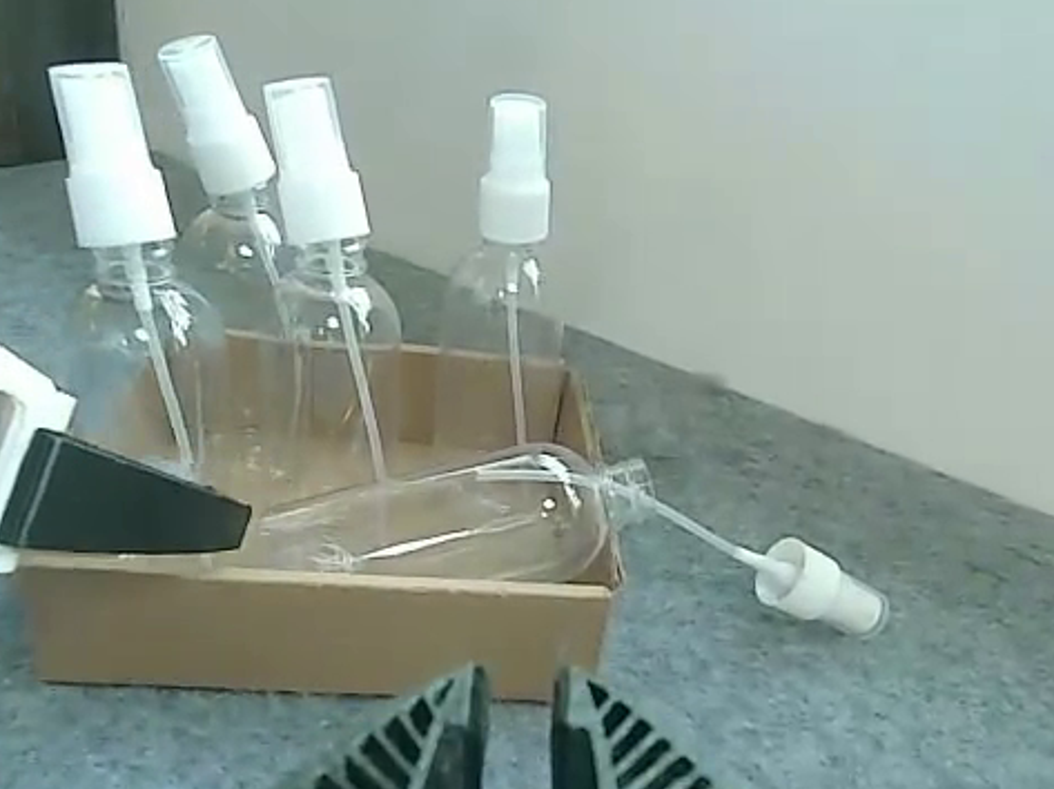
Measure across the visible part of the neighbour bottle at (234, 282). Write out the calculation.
Physical span ≈ 14.7 cm
Edge pixels: (204, 37), (259, 486)
Apparent span = sqrt((259 - 204)^2 + (486 - 37)^2) = 452 px
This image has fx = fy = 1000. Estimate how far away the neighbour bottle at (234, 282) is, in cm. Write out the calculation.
Depth = focal length * physical span / apparent span = 1000 * 14.7 / 452 = 32.5 cm
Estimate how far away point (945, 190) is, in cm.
40.3
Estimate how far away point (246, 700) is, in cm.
27.4
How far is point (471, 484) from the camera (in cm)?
28.4
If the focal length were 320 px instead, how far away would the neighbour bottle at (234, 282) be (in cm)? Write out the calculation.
Depth = focal length * physical span / apparent span = 320 * 14.7 / 452 = 10.4 cm
